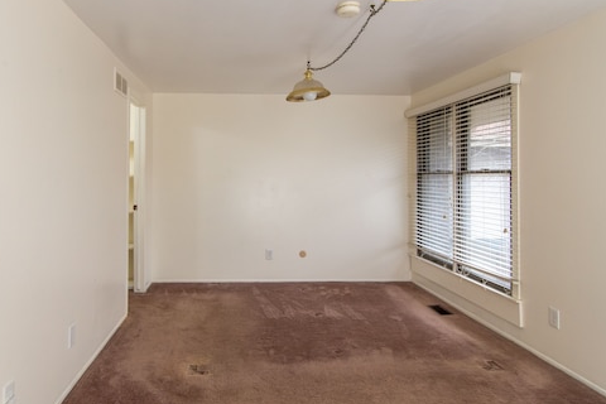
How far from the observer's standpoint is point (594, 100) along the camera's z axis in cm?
243

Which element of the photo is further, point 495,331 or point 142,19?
point 495,331

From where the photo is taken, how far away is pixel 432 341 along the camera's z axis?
3.07 m

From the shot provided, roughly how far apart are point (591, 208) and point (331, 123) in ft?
9.21

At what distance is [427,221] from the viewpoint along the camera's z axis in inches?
175

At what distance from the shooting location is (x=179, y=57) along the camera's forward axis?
2.99 metres

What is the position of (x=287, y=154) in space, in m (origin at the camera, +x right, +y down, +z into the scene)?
(-0.21, -0.60, 4.55)

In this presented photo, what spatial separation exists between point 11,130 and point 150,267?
2.99 metres

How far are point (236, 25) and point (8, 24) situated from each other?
129 cm

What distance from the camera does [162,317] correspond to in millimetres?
3347

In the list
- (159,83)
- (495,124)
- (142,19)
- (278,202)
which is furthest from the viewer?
(278,202)

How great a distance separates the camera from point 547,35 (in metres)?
2.73

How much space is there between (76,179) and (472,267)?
3.39 metres

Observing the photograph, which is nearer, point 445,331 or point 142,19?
point 142,19

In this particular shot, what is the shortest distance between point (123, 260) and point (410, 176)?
350cm

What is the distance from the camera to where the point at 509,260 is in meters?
3.14

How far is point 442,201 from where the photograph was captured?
13.5ft

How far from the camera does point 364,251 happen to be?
15.5 feet

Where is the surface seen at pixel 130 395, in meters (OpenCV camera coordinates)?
(-1.04, 1.16, 2.13)

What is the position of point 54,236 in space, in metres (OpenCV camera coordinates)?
(-1.41, 0.20, 1.95)

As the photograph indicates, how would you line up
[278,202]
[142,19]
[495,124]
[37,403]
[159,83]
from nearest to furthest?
[37,403]
[142,19]
[495,124]
[159,83]
[278,202]

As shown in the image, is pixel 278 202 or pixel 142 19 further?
pixel 278 202

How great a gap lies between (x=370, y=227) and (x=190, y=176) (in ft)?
7.77
